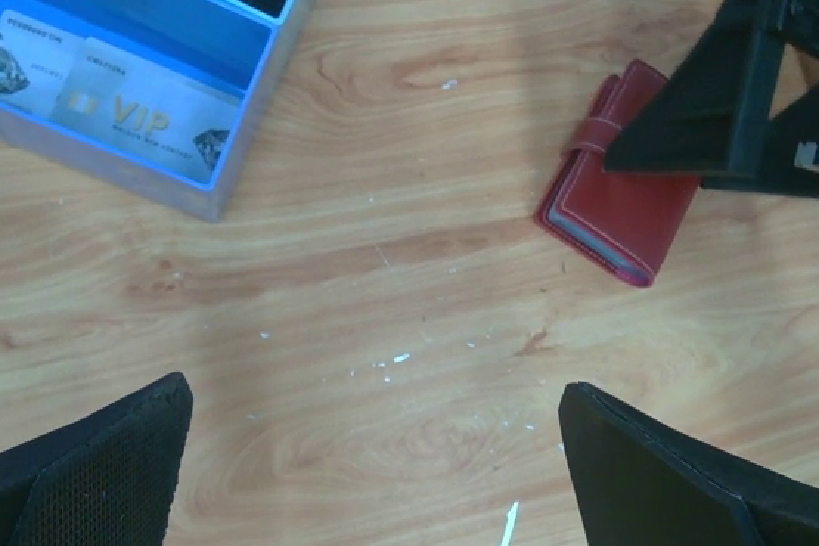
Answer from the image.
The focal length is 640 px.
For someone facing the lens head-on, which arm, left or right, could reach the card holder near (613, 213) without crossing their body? left
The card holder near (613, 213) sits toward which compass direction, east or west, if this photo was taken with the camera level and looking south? west
